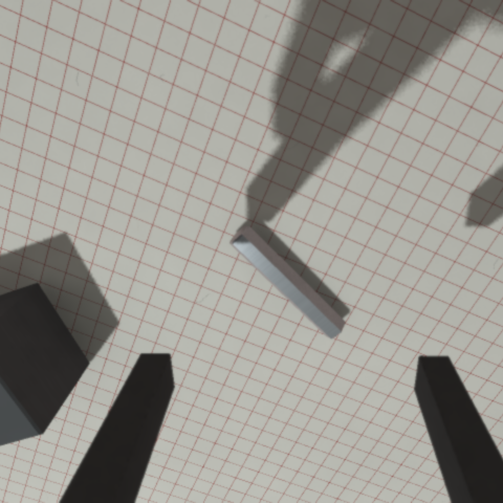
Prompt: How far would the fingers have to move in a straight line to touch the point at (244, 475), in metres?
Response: 0.119 m.

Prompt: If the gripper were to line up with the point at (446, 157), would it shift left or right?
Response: Right.

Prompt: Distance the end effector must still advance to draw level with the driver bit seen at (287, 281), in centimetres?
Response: 4.6 cm.

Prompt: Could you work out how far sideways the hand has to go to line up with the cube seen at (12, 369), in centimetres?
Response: Left by 9.4 cm.

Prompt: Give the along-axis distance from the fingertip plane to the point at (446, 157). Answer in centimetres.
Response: 5.4 cm.

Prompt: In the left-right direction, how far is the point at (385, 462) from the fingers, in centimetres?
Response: Right by 4.1 cm.

